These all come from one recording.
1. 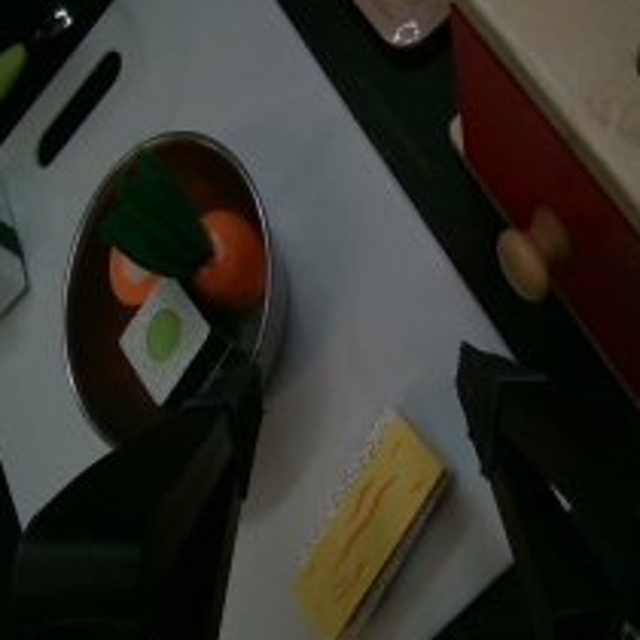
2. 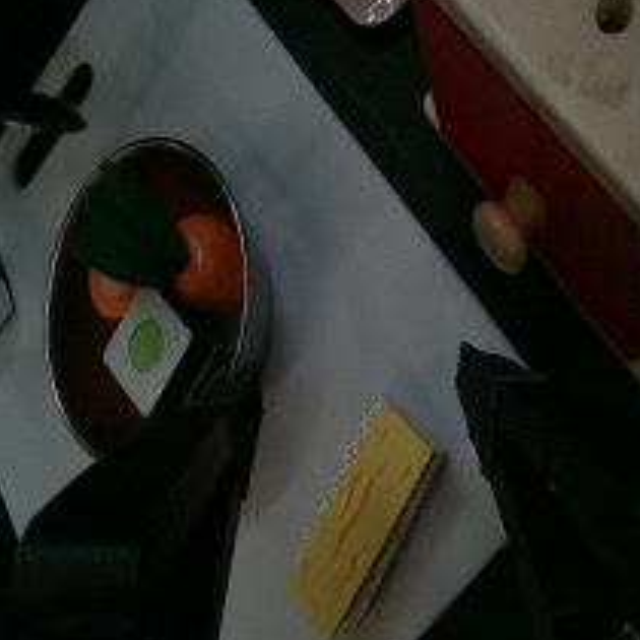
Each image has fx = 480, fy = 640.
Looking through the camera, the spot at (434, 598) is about 20.5 centimetres away.
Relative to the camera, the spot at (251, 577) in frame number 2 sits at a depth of 23.5 centimetres.
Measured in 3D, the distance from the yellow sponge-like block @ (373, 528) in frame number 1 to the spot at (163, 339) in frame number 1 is 11.4 centimetres.
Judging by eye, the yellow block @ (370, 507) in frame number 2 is 19.2 centimetres from the camera.
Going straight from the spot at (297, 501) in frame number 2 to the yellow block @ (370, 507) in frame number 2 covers 5.1 centimetres.
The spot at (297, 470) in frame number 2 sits 23.3 centimetres from the camera.
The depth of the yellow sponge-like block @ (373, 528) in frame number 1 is 19.4 centimetres.
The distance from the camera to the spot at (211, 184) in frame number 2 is 22.3 centimetres.
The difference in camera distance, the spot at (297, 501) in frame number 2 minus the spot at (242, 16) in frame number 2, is -4.7 centimetres.
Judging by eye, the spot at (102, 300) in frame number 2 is 23.7 centimetres from the camera.
